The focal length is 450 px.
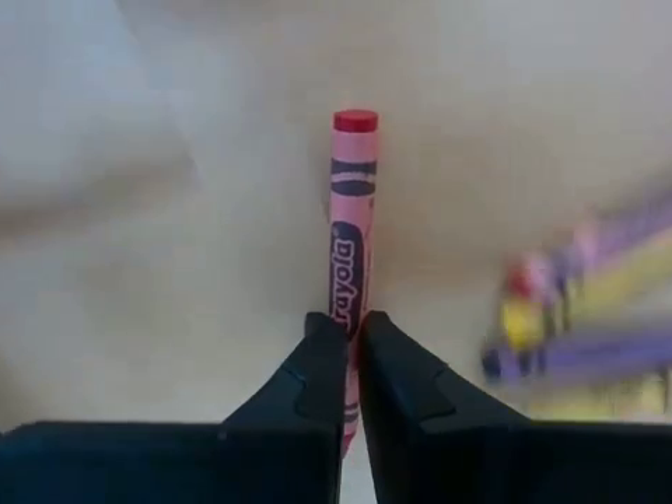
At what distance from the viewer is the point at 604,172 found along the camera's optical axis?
96 mm

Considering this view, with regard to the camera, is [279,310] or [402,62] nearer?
[402,62]

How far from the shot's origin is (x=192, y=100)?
0.272 feet

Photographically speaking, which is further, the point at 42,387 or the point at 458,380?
the point at 42,387

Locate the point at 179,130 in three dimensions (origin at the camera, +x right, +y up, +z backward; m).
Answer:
(-0.030, 0.023, -0.085)

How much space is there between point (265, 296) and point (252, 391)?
0.095ft

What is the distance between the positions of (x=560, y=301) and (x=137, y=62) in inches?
4.06

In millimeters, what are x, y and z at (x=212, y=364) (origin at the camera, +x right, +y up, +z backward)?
(-31, -28, -111)

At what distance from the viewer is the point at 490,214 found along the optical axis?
0.321ft

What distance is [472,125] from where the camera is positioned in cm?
8.9

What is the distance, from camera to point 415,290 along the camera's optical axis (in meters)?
0.10

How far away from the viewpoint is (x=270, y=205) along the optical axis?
0.306 ft

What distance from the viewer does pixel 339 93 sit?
0.277 feet

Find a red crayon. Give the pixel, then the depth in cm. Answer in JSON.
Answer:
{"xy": [352, 226], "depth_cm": 9.2}

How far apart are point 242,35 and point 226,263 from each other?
0.150 feet

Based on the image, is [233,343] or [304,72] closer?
[304,72]

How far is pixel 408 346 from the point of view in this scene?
85mm
